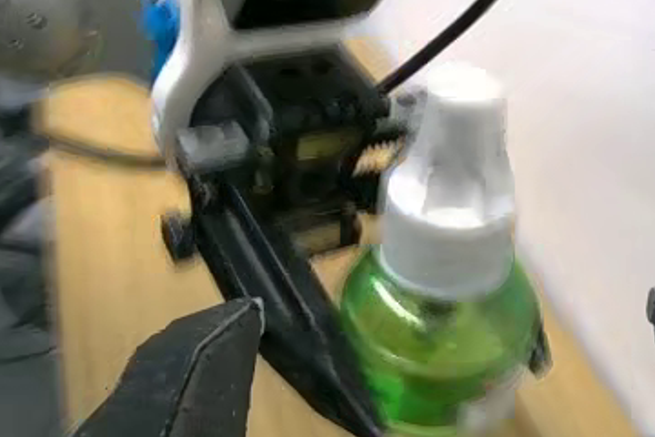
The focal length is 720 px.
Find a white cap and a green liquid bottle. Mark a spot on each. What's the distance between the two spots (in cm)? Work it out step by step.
White cap: pixel (448, 199), depth ≈ 14.7 cm
Green liquid bottle: pixel (441, 308), depth ≈ 16.0 cm
Offset in the image plane ≈ 2.4 cm
Depth offset = 16.0 − 14.7 = 1.3 cm
Distance = √(offset in the image plane² + depth offset²) = √(2.4² + 1.3²) = 2.7 cm
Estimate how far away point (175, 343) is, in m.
0.085
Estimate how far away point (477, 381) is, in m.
0.166
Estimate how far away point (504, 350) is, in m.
0.166
